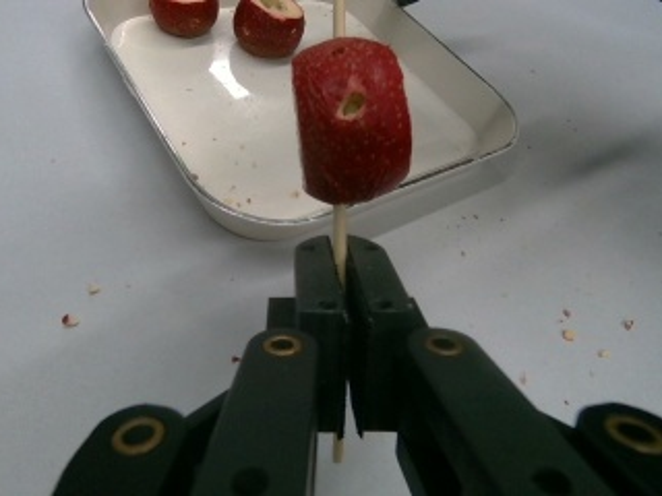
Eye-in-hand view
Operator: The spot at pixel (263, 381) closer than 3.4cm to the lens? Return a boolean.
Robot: false
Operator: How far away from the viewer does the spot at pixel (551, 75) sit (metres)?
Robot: 0.280m
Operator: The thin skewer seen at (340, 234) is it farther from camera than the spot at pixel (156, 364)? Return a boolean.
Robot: false
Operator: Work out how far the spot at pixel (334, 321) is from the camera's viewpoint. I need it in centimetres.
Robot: 7.6cm
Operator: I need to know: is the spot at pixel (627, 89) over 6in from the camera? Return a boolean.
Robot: true
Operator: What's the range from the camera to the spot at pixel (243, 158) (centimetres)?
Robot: 16.5cm
